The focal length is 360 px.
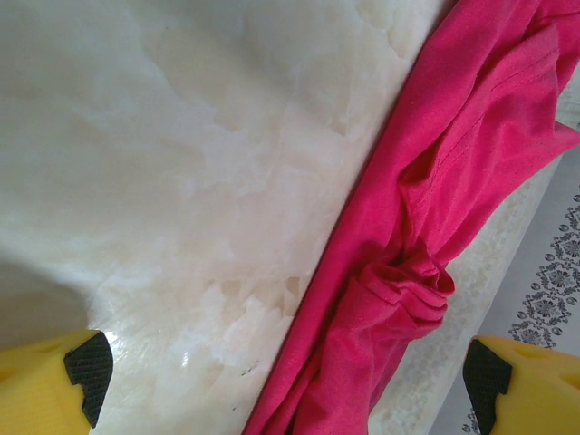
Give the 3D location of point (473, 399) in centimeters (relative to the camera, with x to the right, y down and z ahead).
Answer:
(4.9, 4.6, 9.1)

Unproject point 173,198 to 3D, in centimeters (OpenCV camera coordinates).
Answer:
(-3.1, -0.6, 10.2)

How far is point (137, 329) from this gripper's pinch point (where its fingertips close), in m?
0.048

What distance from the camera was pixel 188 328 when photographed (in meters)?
0.123

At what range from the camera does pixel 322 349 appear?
6.78 inches

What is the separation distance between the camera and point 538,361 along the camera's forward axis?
75 mm

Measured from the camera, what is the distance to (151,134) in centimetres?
9.1

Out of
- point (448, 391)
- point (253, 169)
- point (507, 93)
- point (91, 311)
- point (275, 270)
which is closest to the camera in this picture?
point (91, 311)

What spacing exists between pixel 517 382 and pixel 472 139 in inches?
5.76

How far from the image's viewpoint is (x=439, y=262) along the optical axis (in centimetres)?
22.6

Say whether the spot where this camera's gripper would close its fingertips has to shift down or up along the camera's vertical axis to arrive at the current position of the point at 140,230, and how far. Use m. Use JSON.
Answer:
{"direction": "up", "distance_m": 0.031}

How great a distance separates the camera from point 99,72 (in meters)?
0.077

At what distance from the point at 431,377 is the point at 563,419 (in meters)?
0.468

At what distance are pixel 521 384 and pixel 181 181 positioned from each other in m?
0.095

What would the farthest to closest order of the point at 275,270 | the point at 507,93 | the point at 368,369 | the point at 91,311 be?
1. the point at 507,93
2. the point at 368,369
3. the point at 275,270
4. the point at 91,311

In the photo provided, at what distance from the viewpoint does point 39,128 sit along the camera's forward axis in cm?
7.3

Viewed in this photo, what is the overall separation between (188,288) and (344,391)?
0.096 metres

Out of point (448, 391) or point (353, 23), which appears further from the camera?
point (448, 391)

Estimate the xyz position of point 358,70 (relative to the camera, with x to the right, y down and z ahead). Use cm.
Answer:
(2.9, -5.9, 13.9)

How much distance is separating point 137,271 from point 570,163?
2.682 ft

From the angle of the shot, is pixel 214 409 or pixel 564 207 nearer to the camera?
pixel 214 409

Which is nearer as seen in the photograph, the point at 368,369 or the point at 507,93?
the point at 368,369

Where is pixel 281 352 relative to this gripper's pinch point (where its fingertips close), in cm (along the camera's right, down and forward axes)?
(-0.2, 3.0, 7.9)

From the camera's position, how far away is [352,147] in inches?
6.09

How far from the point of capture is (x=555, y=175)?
671 mm

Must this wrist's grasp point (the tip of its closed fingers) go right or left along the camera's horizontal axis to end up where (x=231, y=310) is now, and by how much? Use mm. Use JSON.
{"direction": "left", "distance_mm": 21}

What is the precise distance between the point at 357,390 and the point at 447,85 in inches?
5.69
